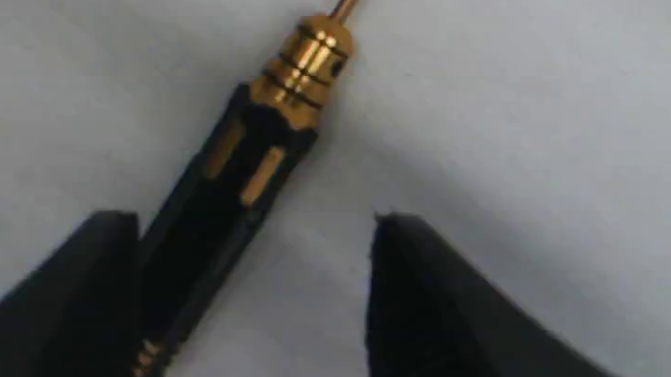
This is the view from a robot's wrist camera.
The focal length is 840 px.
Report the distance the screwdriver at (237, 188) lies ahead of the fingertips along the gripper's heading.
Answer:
40 mm
